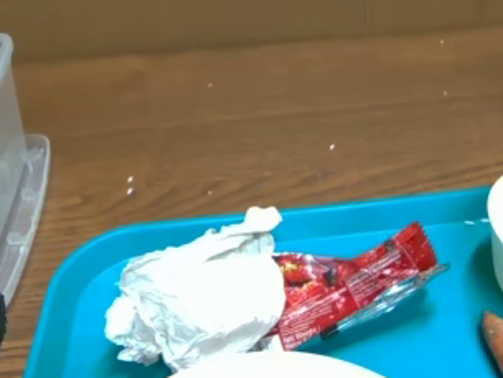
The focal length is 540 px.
<question>If this image were shown on a transparent display and viewed from its back, is the white tissue to the right or left of the red wrapper?
1: right
2: left</question>
<answer>1</answer>
<question>Seen by the camera, which item is not farther left, the white tissue or the red wrapper?
1: the white tissue
2: the red wrapper</question>
<answer>2</answer>
